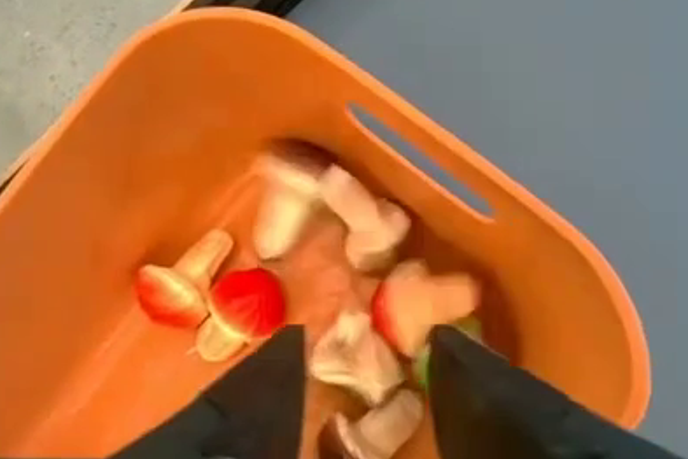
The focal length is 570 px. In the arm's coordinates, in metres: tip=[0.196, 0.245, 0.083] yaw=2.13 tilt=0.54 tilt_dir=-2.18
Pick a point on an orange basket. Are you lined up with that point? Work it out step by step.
Orange basket: pixel (23, 370)
Going straight down, the gripper lands at: (402, 346)
Offset right in the picture ≈ -0.123 m
Offset up in the picture ≈ -0.008 m
Picture right, in the arm's axes = (cos(yaw), sin(yaw)) = (cos(2.13), sin(2.13)) = (-0.531, 0.848)
Picture up, in the arm's axes = (-sin(yaw), cos(yaw)) = (-0.848, -0.531)
Move = offset right * picture right + offset up * picture up = -0.123 * (-0.531, 0.848) + (-0.008) * (-0.848, -0.531) = (0.072, -0.100) m
Goal = tip + move = (0.196, 0.245) + (0.072, -0.100) = (0.268, 0.145) m
Length of the move = sqrt(0.072^2 + (-0.100)^2) = 0.123 m
Lined up (within 0.02 m)? 0.123 >= 0.02, so no
